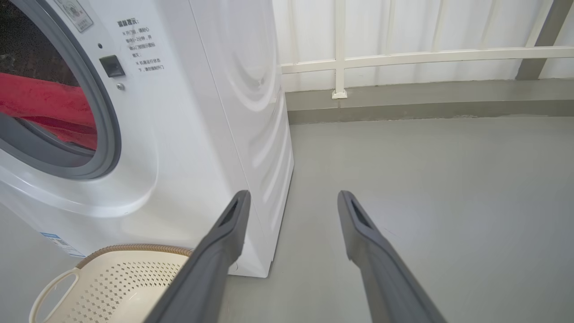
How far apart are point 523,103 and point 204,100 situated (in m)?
1.170

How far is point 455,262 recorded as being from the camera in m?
0.450

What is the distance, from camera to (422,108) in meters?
0.912

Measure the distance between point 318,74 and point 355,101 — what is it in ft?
0.744

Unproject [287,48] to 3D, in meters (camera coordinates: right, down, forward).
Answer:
(0.002, -0.506, 0.998)

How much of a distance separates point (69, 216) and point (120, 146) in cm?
27.1

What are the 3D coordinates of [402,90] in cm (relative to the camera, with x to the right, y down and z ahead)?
(54.5, -32.8, 103.3)

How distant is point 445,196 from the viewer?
591 millimetres

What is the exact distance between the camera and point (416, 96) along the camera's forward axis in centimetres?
96.5

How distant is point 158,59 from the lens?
20.5 cm

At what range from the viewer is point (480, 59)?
897 millimetres

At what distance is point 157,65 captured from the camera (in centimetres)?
20.9

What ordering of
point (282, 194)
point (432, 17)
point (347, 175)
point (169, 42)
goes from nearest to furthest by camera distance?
point (169, 42)
point (282, 194)
point (347, 175)
point (432, 17)

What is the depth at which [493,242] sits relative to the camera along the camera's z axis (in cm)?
46.8

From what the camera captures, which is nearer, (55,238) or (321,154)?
(55,238)

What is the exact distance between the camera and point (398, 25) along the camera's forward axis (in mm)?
910

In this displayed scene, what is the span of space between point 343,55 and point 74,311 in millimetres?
1129

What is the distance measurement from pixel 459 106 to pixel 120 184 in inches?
44.86

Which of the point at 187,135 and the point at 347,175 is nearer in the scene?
the point at 187,135

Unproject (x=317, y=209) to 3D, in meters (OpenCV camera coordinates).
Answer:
(0.086, 0.142, 0.622)

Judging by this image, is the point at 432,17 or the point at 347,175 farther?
the point at 432,17

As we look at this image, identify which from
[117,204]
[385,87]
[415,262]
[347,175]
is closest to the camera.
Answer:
[117,204]

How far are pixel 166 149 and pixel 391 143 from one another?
76.7 cm
